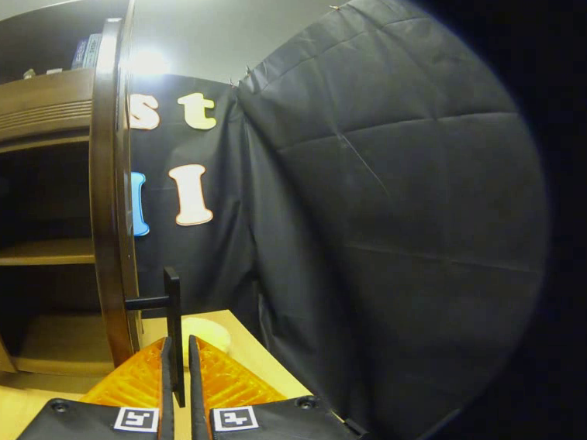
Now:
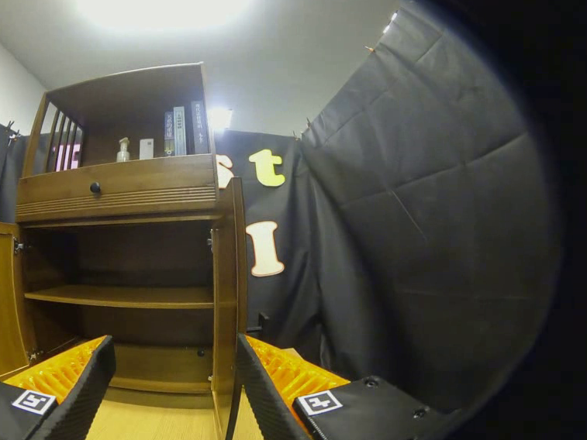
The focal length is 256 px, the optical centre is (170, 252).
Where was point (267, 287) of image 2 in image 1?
[194, 238]
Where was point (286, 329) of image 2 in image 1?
[219, 285]
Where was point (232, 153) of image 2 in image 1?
[159, 95]
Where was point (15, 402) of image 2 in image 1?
on the gripper
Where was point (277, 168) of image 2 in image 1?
[208, 111]
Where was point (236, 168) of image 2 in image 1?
[162, 109]
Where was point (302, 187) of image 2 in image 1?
[236, 132]
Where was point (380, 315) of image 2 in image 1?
[328, 274]
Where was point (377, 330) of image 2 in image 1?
[325, 290]
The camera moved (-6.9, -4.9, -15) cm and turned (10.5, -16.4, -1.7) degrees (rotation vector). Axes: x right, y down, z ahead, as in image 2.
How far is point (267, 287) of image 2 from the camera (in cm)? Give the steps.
Same point in image 1: (194, 238)
Lens distortion: too large to triangulate
Estimated depth ≈ 116.5 cm
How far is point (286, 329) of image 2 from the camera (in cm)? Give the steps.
Same point in image 1: (219, 285)
Lens distortion: too large to triangulate
Estimated depth ≈ 114.2 cm
